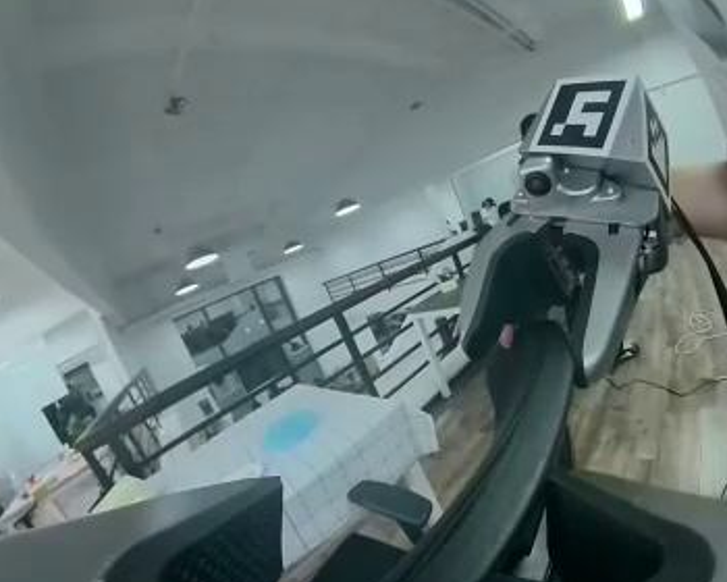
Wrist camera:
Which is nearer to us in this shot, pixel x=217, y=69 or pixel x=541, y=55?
pixel x=217, y=69
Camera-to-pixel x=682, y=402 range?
104 centimeters
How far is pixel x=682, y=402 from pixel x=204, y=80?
431 centimeters
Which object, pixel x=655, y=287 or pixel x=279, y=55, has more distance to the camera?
pixel x=279, y=55
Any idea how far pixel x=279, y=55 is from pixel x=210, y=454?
338 centimeters
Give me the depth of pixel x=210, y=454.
110 centimeters
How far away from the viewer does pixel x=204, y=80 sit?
259 centimeters
